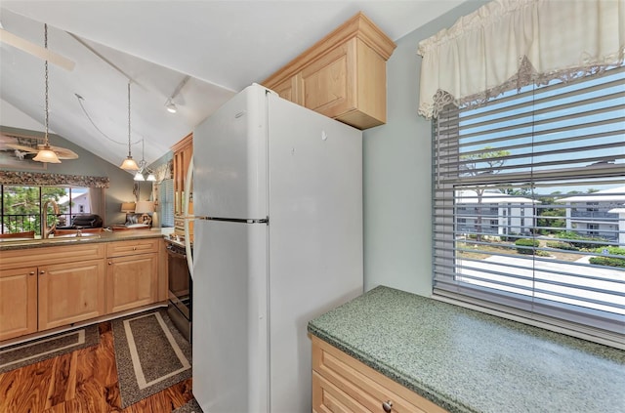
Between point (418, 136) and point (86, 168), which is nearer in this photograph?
point (418, 136)

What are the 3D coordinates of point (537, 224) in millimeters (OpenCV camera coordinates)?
(959, 75, 1049)

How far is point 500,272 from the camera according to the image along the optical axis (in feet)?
3.79

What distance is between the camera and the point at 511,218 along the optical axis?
112 centimetres

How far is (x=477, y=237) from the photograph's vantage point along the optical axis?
4.03ft

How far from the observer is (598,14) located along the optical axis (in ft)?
2.75

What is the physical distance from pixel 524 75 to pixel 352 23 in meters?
0.82

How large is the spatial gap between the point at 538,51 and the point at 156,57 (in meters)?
2.15

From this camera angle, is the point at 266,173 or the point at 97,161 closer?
the point at 266,173

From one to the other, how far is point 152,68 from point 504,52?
2.70m

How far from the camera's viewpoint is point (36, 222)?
5789 millimetres

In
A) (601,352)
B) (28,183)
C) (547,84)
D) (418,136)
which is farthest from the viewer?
(28,183)

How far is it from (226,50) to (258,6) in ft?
1.49

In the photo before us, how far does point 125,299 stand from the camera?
280 cm

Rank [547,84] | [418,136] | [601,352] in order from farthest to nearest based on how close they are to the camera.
[418,136] → [547,84] → [601,352]

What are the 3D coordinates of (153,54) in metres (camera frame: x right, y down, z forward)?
(-1.09, -1.04, 1.68)

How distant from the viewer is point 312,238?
123 cm

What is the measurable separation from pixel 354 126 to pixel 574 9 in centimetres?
98

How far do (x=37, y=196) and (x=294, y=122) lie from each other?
7.95 metres

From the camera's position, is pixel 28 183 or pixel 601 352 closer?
pixel 601 352

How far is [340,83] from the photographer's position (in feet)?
4.30

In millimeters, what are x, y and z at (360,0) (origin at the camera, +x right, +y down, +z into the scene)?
(232, -989, 1182)

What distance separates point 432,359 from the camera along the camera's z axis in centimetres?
79
